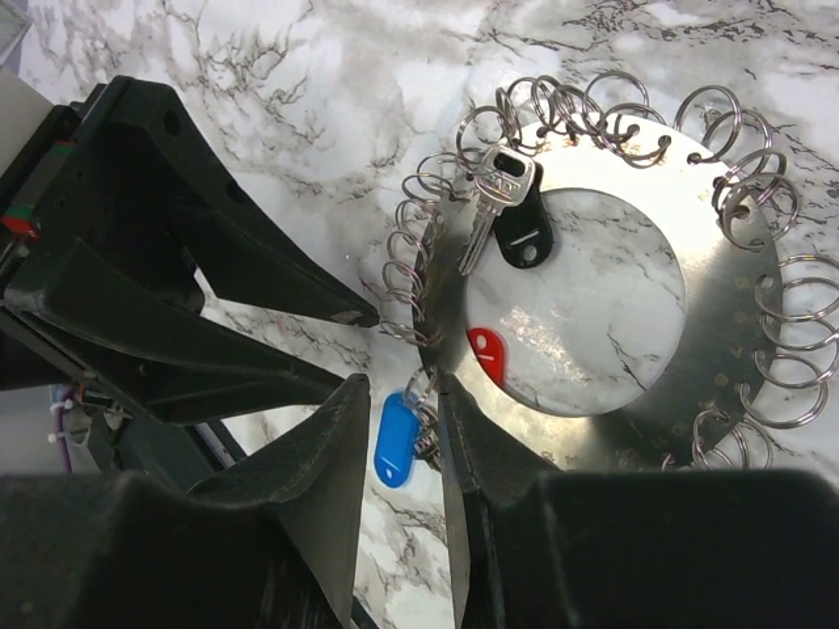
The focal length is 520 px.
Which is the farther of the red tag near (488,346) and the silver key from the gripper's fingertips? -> the silver key
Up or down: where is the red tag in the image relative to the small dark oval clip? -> down
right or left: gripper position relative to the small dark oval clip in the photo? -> left
